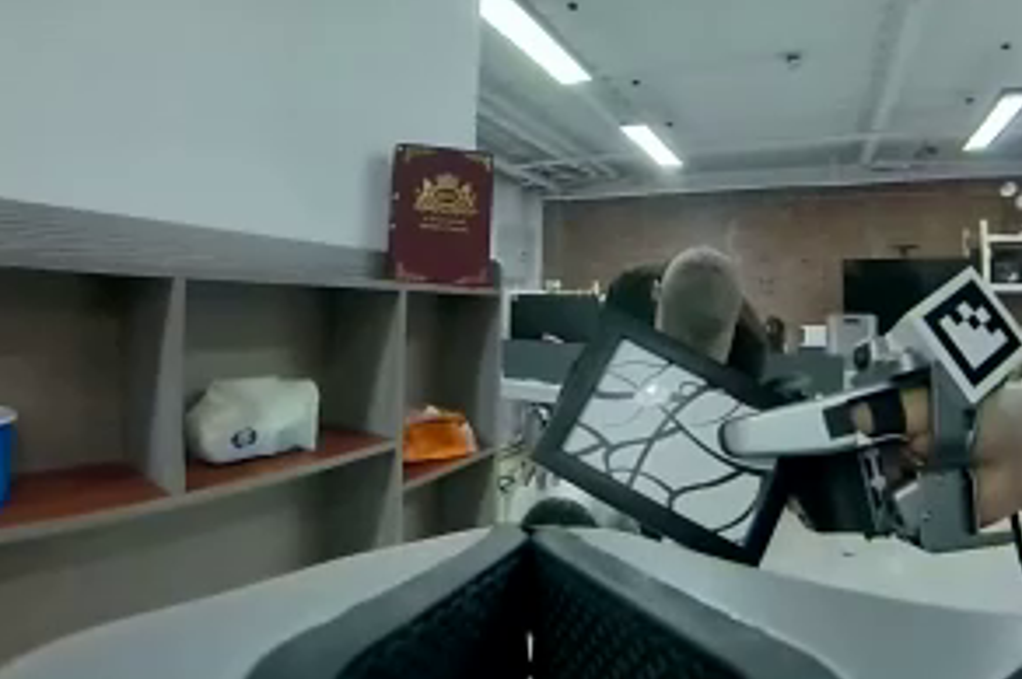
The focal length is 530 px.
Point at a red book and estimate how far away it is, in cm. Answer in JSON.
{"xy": [435, 211], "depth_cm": 83.4}
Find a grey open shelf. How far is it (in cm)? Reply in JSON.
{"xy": [159, 400], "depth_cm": 43.9}
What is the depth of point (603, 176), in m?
4.580
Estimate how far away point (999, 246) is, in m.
3.657
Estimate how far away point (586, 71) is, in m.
2.722
